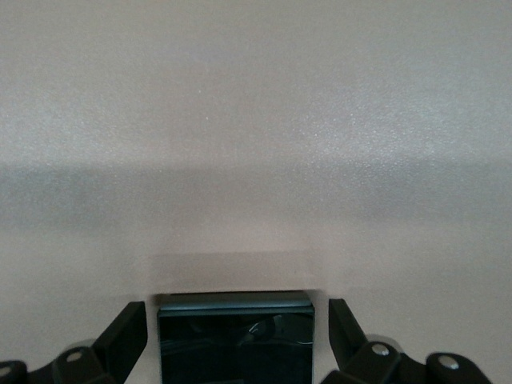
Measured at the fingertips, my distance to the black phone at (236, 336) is 2.5 cm.
